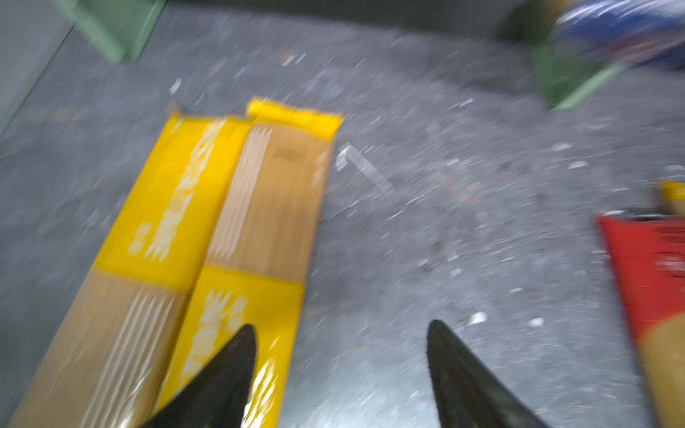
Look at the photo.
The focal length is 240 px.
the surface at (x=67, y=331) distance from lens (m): 0.168
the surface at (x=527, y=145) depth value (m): 0.263
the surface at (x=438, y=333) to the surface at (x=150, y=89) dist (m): 0.346
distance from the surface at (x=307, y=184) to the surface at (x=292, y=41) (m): 0.191
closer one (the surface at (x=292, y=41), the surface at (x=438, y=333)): surface at (x=438, y=333)
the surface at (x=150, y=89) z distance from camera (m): 0.265
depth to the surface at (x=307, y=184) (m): 0.217
